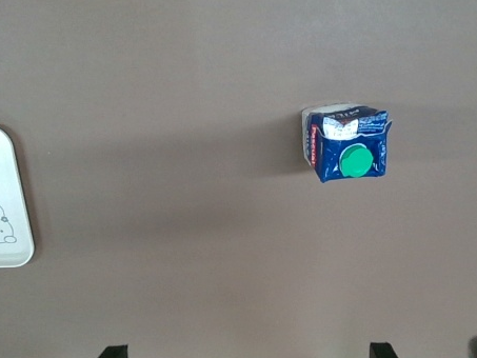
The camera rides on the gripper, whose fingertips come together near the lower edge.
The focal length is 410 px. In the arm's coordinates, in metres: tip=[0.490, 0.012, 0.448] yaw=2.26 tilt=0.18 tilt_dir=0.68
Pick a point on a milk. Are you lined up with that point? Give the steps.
Milk: at (350, 145)
Where the gripper would land: (266, 151)
Offset right in the picture ≈ 0.085 m
Offset up in the picture ≈ 0.040 m
Picture right, in the arm's axes = (cos(yaw), sin(yaw)) = (cos(2.26), sin(2.26)) = (-0.636, 0.772)
Picture up, in the arm's axes = (-sin(yaw), cos(yaw)) = (-0.772, -0.636)
Move = offset right · picture right + offset up · picture up = 0.085 · (-0.636, 0.772) + 0.040 · (-0.772, -0.636) = (-0.085, 0.040) m
Goal = tip + move = (0.490, 0.012) + (-0.085, 0.040) = (0.405, 0.052) m
Length of the move = √((-0.085)² + 0.040²) = 0.094 m
Lined up (within 0.02 m)? 0.094 ≥ 0.02, so no
